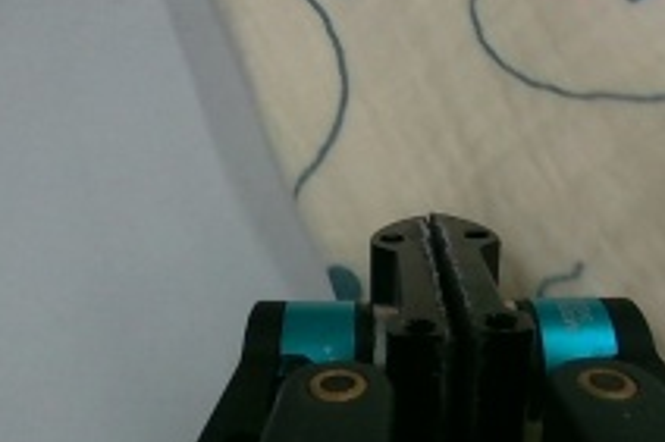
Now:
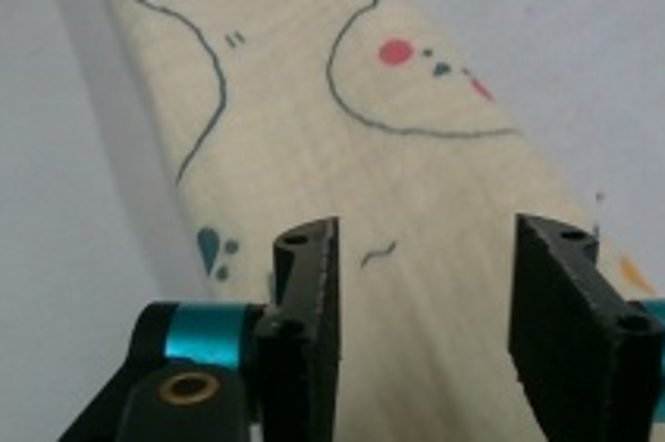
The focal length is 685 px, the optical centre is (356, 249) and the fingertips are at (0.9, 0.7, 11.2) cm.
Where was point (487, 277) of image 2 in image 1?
out of view
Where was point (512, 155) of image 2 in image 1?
out of view
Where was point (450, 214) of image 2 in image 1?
out of view
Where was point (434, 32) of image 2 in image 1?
out of view
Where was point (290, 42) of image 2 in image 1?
out of view
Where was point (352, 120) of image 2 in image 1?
[511, 80]
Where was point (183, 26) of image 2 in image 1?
out of view
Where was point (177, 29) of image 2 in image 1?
out of view
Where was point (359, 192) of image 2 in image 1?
[522, 190]
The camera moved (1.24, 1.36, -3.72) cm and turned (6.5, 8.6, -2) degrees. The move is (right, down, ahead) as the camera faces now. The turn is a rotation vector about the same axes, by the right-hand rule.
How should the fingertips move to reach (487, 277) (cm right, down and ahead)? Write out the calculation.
In image 1: out of view, so can't triangulate
Depth by eye ≈ 13.2 cm
Right of the camera = (x - centre x) × depth / focal length = (487 - 356) × 13.2 / 685 = 2.5 cm
Down from the camera = (y - centre y) × depth / focal length = (277 - 249) × 13.2 / 685 = 0.5 cm
Offset = (right, down, depth) - fingertips = (2.5, 0.5, 13.2) - (0.9, 0.7, 11.2) = (1.6, -0.2, 2.0) cm
Between the fingers? no
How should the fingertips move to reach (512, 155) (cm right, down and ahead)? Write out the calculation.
In image 1: out of view, so can't triangulate
Depth by eye ≈ 15.4 cm
Right of the camera = (x - centre x) × depth / focal length = (512 - 356) × 15.4 / 685 = 3.5 cm
Down from the camera = (y - centre y) × depth / focal length = (155 - 249) × 15.4 / 685 = -2.1 cm
Offset = (right, down, depth) - fingertips = (3.5, -2.1, 15.4) - (0.9, 0.7, 11.2) = (2.6, -2.8, 4.2) cm
Between the fingers? no
